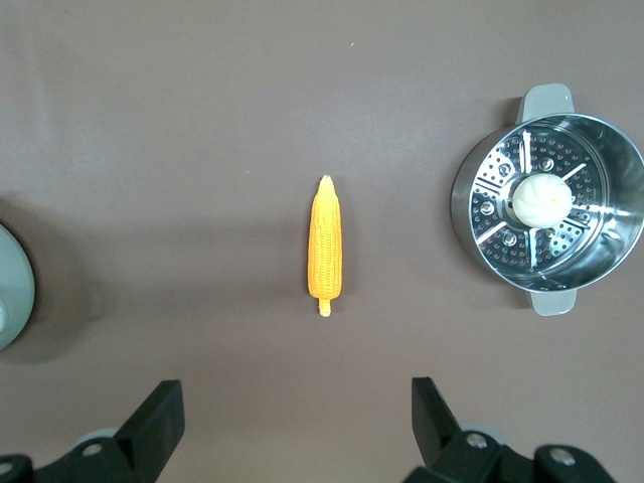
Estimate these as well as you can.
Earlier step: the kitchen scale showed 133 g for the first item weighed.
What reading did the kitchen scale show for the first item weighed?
133 g
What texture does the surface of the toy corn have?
It is covered in rows of small, bumpy kernels.
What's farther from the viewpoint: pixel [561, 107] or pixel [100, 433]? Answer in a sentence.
Pixel [100, 433] is the farther one.
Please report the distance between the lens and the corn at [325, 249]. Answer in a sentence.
The corn at [325, 249] sits about 54.5 centimeters away.
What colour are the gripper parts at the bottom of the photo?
Black
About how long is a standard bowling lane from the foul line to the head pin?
A standard bowling lane is about 18.3 metres (60 feet) from the foul line to the head pin.
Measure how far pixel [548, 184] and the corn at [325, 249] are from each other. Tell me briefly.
Roughly 31.4 centimeters.
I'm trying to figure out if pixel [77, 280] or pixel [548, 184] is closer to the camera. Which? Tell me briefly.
Should be pixel [548, 184].
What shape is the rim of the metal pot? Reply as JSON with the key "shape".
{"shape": "round"}
